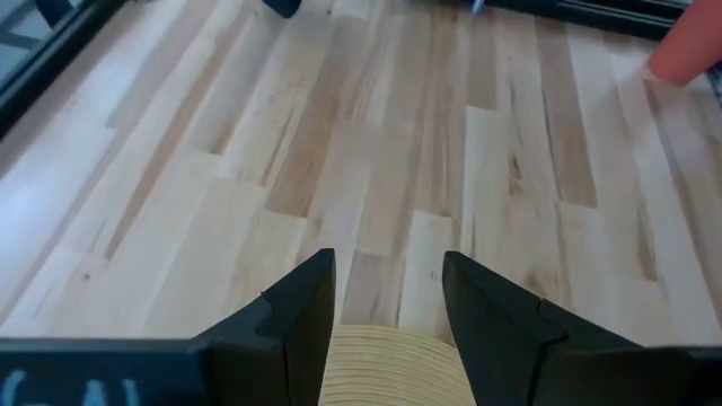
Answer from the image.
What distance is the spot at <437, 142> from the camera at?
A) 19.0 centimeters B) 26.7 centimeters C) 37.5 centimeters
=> C
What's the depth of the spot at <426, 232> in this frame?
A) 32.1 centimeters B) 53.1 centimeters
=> A
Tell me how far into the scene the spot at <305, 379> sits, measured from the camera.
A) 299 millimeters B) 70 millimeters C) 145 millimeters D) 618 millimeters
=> B
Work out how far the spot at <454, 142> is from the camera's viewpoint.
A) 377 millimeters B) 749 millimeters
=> A
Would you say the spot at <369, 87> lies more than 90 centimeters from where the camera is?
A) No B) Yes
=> A
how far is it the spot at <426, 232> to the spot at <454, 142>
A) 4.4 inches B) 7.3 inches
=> A
